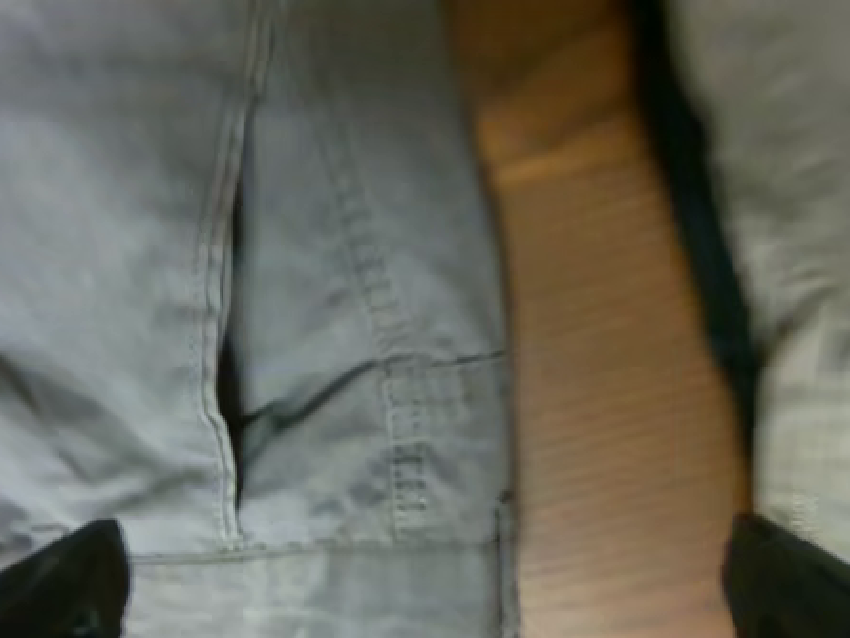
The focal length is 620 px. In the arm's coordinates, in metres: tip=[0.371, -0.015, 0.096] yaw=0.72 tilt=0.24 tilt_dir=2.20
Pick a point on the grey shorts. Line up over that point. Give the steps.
Grey shorts: pixel (148, 188)
Where the gripper would land: (413, 385)
Error right in the image ≈ -0.081 m
Error up in the image ≈ 0.063 m
Image right, in the arm's axes = (cos(yaw), sin(yaw)) = (cos(0.72), sin(0.72)) = (0.752, 0.659)
Image up, in the arm's axes = (-sin(yaw), cos(yaw)) = (-0.659, 0.752)
Move = error right · image right + error up · image up = -0.081 · (0.752, 0.659) + 0.063 · (-0.659, 0.752) = (-0.102, -0.006) m
New position = tip + move = (0.371, -0.015) + (-0.102, -0.006) = (0.269, -0.021) m
Distance to move = √((-0.102)² + (-0.006)²) = 0.102 m
Lined up before moving (within 0.02 m)? 0.102 ≥ 0.02, so no
